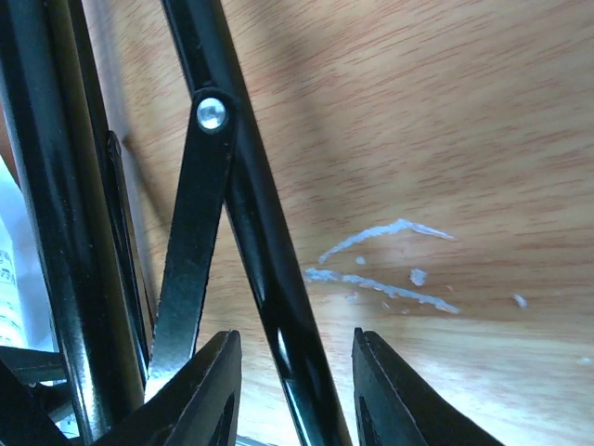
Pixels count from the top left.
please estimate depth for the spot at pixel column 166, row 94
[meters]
Somewhere near 0.126 meters.
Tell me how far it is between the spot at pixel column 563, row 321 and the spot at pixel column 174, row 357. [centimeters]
~8.8 centimeters
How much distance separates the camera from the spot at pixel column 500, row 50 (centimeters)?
About 7.2 centimeters from the camera.
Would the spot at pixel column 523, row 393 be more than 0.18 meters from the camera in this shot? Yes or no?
No.
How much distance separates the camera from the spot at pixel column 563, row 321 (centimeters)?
It's 7.9 centimeters away.
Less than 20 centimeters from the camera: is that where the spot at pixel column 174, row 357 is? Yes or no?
Yes.
